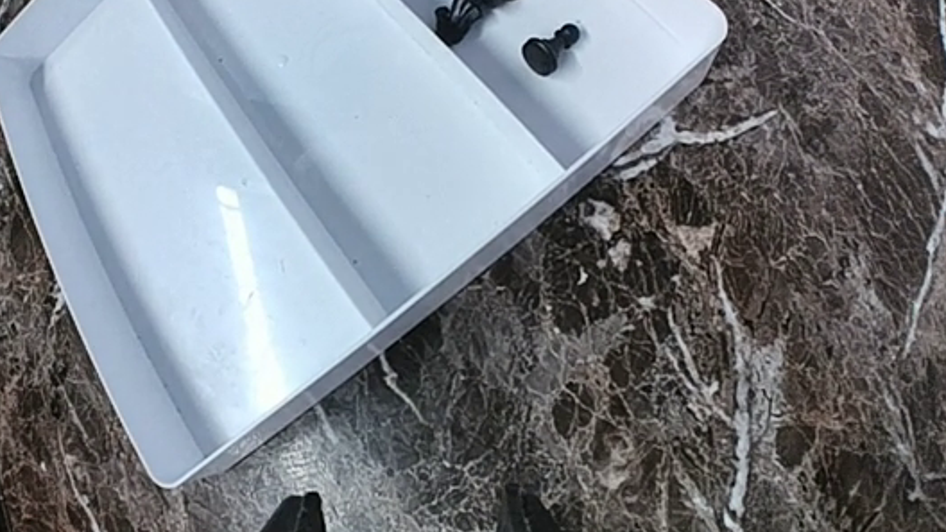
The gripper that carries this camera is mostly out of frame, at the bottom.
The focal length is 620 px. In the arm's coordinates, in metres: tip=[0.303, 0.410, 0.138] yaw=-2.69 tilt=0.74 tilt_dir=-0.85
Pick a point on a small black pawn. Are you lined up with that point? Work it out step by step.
Small black pawn: pixel (541, 52)
Going straight down, the gripper lands at: (491, 442)
Offset right in the image ~ 0.026 m
Offset up in the image ~ 0.142 m
Image right, in the arm's axes = (cos(yaw), sin(yaw)) = (cos(-2.69), sin(-2.69)) = (-0.900, -0.436)
Image up, in the arm's axes = (-sin(yaw), cos(yaw)) = (0.436, -0.900)
Move = offset right * image right + offset up * image up = 0.026 * (-0.900, -0.436) + 0.142 * (0.436, -0.900) = (0.039, -0.139) m
Goal = tip + move = (0.303, 0.410) + (0.039, -0.139) = (0.342, 0.271) m
Length of the move = sqrt(0.039**2 + (-0.139)**2) = 0.144 m
Lined up (within 0.02 m)? 0.144 >= 0.02, so no
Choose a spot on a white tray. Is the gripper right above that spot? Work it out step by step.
White tray: pixel (267, 172)
Going straight down, the gripper lands at: (491, 442)
Offset right in the image ~ -0.085 m
Offset up in the image ~ 0.104 m
Image right, in the arm's axes = (cos(yaw), sin(yaw)) = (cos(-2.69), sin(-2.69)) = (-0.900, -0.436)
Image up, in the arm's axes = (-sin(yaw), cos(yaw)) = (0.436, -0.900)
Move = offset right * image right + offset up * image up = -0.085 * (-0.900, -0.436) + 0.104 * (0.436, -0.900) = (0.122, -0.057) m
Goal = tip + move = (0.303, 0.410) + (0.122, -0.057) = (0.425, 0.353) m
Length of the move = sqrt(0.122**2 + (-0.057)**2) = 0.135 m
Lined up (within 0.02 m)? 0.135 >= 0.02, so no
